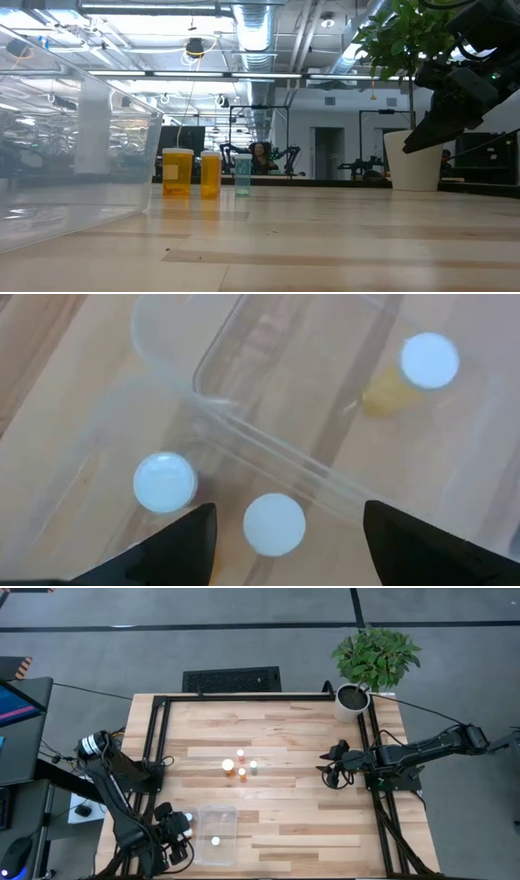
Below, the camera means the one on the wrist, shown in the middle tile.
1. Looking at the picture, what's the actual width of the white-capped bottle seen at column 274, row 525 (cm)? No need to be exact.
3
